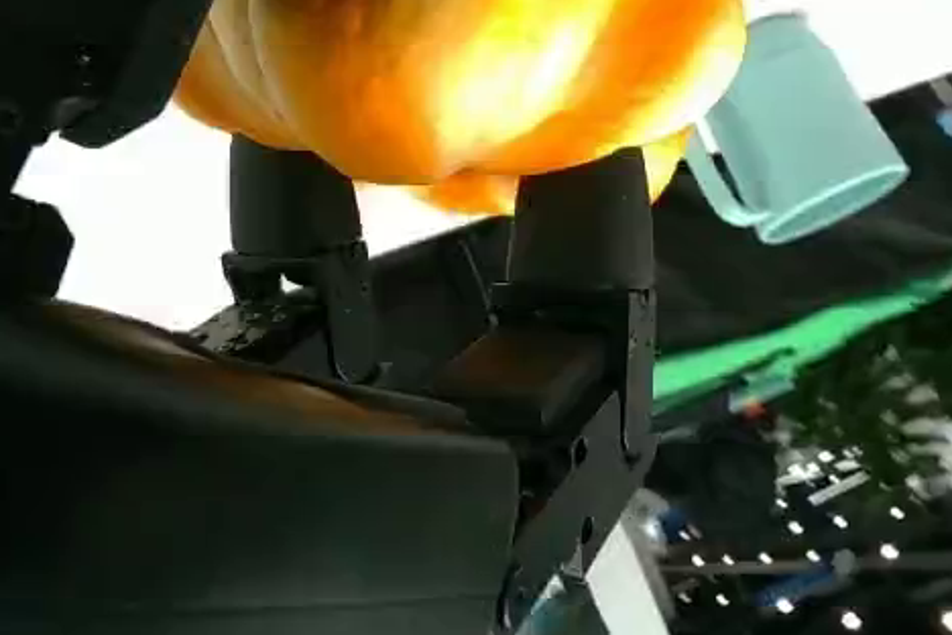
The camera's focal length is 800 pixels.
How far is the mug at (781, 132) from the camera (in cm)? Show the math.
Real size: about 8.8 cm
Edge pixels: (700, 186), (852, 86)
Size in the image = sqrt((852 - 700)^2 + (186 - 86)^2) = 182 px
Distance = focal length * real size / size in the image = 800 * 8.8 / 182 = 38.7 cm
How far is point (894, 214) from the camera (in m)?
0.962
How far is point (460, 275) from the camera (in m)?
0.815
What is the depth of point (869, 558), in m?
4.145
